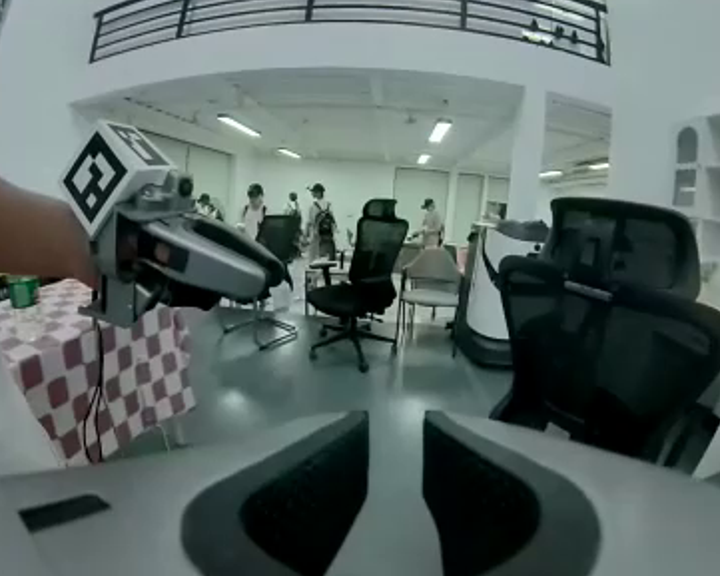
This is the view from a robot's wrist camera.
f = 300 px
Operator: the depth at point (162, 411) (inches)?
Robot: 42.8
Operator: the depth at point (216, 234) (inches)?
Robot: 10.2
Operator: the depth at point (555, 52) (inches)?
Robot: 79.4
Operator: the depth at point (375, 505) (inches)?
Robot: 41.4
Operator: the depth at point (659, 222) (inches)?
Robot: 13.6
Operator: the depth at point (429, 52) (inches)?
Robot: 87.2
